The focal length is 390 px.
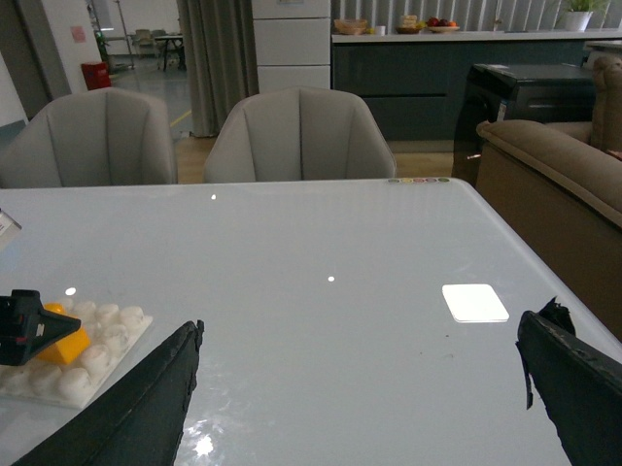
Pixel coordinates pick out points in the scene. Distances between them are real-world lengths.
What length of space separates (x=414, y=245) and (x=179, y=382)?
1.937 ft

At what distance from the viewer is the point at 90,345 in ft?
1.364

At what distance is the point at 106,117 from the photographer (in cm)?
105.0

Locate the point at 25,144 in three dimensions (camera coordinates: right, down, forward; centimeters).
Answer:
(-77.0, -25.2, 103.2)

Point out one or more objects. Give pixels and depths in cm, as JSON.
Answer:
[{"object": "block", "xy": [64, 346], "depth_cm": 37.8}]

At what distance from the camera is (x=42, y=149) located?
1.048 m

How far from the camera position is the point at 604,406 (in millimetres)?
73

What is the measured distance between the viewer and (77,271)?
59.6cm

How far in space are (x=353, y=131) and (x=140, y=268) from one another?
0.642 m

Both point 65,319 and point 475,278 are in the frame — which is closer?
point 65,319

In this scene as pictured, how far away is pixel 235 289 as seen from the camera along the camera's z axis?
1.788 ft

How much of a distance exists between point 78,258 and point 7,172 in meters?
0.630

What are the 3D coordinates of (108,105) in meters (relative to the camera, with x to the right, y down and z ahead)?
(-0.554, -0.362, 1.048)

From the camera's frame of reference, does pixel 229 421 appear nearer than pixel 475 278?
Yes

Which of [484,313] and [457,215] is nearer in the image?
[484,313]

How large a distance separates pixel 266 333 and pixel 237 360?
52 millimetres

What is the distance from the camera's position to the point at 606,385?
0.072m

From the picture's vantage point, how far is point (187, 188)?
0.865m
